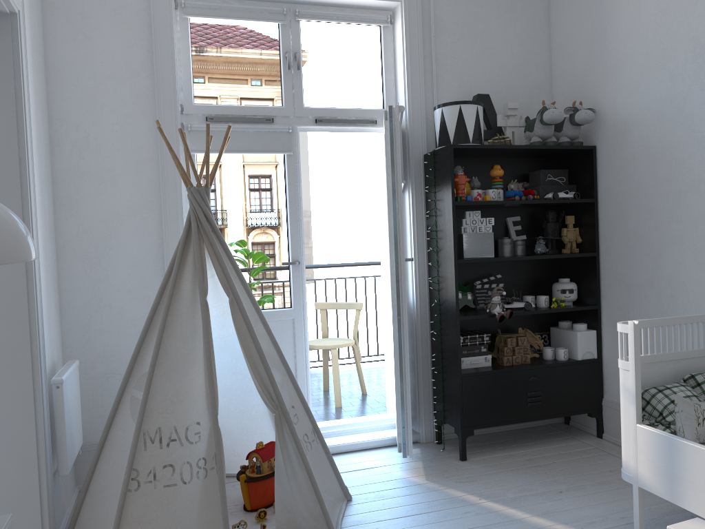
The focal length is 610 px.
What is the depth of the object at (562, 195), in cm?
347.9
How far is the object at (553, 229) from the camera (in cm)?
361.5
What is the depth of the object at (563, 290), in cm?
359.6
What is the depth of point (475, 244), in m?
3.305
